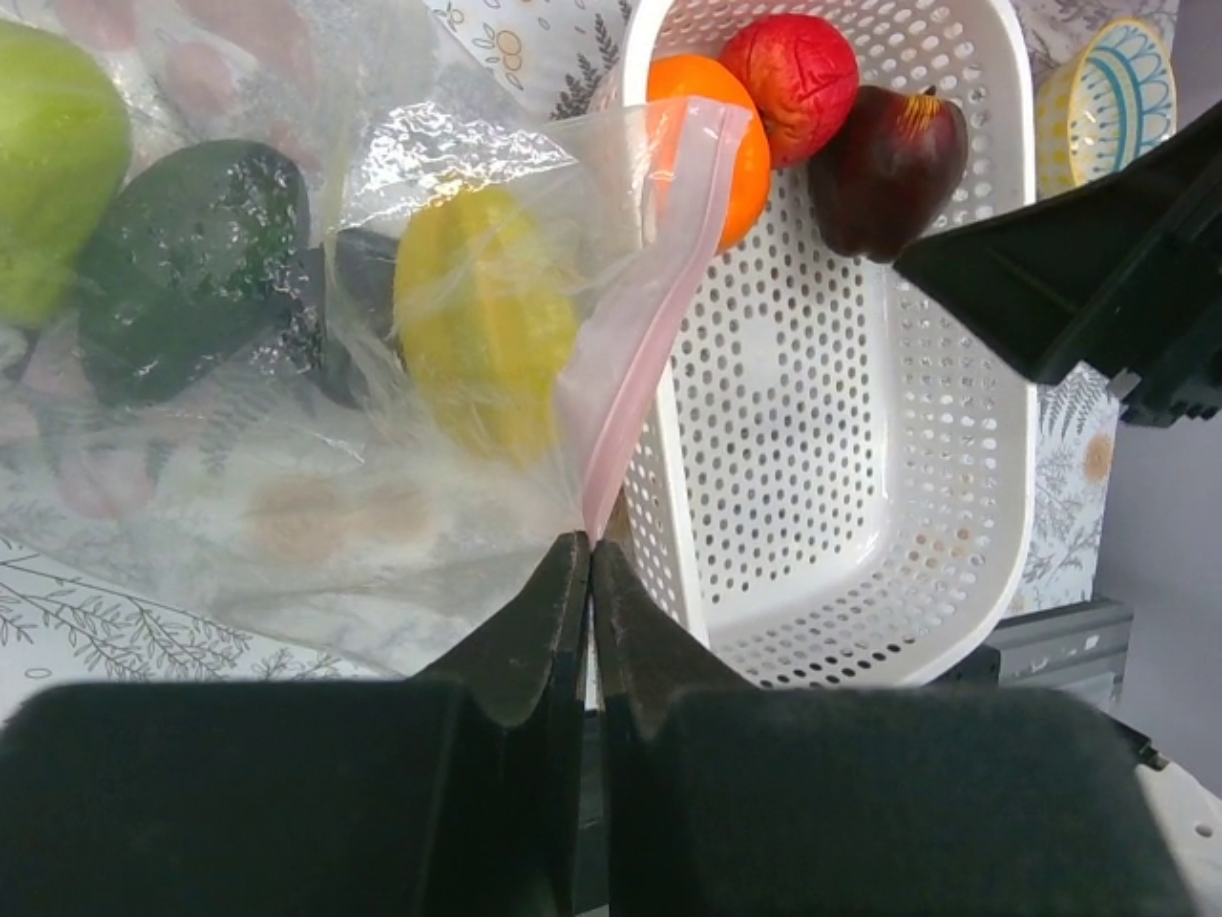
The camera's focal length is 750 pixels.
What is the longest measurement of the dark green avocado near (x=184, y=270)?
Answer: 9.4 centimetres
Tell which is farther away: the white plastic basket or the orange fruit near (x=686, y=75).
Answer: the white plastic basket
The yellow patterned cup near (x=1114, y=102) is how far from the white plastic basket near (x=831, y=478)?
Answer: 32.3 centimetres
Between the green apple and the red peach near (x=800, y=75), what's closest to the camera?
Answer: the green apple
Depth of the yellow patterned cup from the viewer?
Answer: 49.4 centimetres
